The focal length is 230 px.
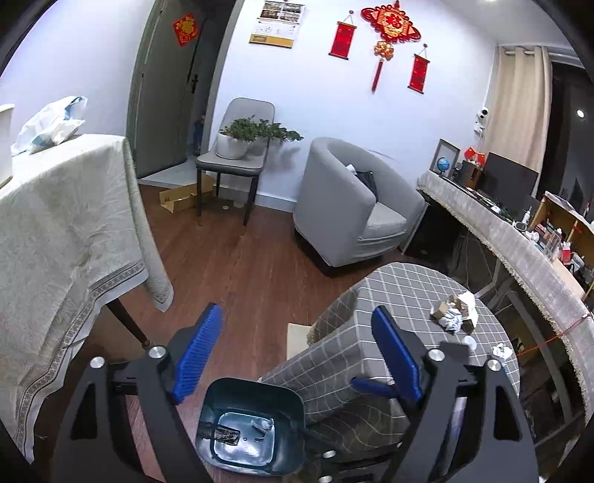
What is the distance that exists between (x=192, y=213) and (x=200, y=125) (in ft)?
5.26

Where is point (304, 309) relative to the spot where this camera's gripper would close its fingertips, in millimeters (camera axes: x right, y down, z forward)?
(46, 261, 910)

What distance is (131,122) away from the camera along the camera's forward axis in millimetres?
1430

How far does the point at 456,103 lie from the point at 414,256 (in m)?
1.39

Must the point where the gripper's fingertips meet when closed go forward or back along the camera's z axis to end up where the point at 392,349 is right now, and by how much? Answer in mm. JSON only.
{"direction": "back", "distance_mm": 39}

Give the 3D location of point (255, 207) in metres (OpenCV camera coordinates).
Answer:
(-0.310, -0.301, 1.772)

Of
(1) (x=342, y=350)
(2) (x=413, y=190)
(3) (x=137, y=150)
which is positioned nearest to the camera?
(1) (x=342, y=350)

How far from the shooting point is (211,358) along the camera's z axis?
719 mm

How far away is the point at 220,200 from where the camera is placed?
68.45 inches

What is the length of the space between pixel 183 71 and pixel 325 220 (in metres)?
2.19

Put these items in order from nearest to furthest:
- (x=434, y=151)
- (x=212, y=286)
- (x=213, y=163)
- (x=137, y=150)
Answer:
(x=212, y=286) < (x=213, y=163) < (x=434, y=151) < (x=137, y=150)

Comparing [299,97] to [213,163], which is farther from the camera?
[299,97]

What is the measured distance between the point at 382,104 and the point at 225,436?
201.7 centimetres

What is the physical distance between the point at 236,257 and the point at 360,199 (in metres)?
0.72

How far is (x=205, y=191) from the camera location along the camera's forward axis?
62.66 inches

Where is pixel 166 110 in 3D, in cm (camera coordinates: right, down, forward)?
(-131.2, -138.7, 175.6)

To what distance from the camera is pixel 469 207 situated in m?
1.09

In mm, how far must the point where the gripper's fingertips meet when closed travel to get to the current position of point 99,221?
358

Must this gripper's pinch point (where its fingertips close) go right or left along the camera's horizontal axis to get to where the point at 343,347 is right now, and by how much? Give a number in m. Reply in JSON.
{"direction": "right", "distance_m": 0.079}

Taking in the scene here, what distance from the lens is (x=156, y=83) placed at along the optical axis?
1.44 m

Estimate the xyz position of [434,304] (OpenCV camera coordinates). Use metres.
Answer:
(0.319, 0.133, 0.439)

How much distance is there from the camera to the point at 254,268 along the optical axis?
1197mm

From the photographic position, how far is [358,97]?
134.3 centimetres

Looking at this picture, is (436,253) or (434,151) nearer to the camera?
(434,151)

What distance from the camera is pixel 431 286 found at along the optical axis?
0.49 metres

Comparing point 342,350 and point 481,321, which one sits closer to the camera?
point 342,350

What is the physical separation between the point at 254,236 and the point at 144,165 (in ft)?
4.98
